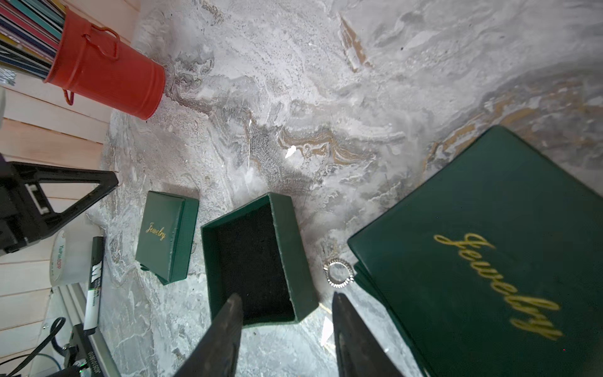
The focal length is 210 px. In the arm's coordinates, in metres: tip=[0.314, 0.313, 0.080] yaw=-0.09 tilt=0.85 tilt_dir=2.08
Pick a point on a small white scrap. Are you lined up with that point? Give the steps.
Small white scrap: pixel (325, 331)
Spot straight below the gripper: (341, 280)
Error right in the picture ≈ -0.013 m
Error up in the picture ≈ -0.034 m
Picture right, in the arm's axes = (cos(yaw), sin(yaw)) = (cos(-0.09), sin(-0.09)) = (0.996, -0.090)
Picture up, in the arm's axes = (-sin(yaw), cos(yaw)) = (0.090, 0.996)
Move = error right × picture right + error up × picture up = -0.013 × (0.996, -0.090) + (-0.034) × (0.090, 0.996) = (-0.016, -0.033) m
New position = tip + move = (0.314, 0.313) + (-0.016, -0.033) = (0.298, 0.280) m
Distance to move = √((-0.016)² + (-0.033)²) = 0.037 m
Lined up (within 0.02 m)? 0.037 ≥ 0.02, so no
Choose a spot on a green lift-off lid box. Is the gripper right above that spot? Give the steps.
Green lift-off lid box: pixel (170, 210)
Spot straight below the gripper: (341, 280)
Error right in the picture ≈ -0.185 m
Error up in the picture ≈ 0.053 m
Picture right, in the arm's axes = (cos(yaw), sin(yaw)) = (cos(-0.09), sin(-0.09)) = (0.996, -0.090)
Picture up, in the arm's axes = (-sin(yaw), cos(yaw)) = (0.090, 0.996)
Move = error right × picture right + error up × picture up = -0.185 × (0.996, -0.090) + 0.053 × (0.090, 0.996) = (-0.179, 0.069) m
New position = tip + move = (0.314, 0.313) + (-0.179, 0.069) = (0.135, 0.382) m
Distance to move = √((-0.179)² + 0.069²) = 0.192 m
Lined up (within 0.02 m)? 0.192 ≥ 0.02, so no
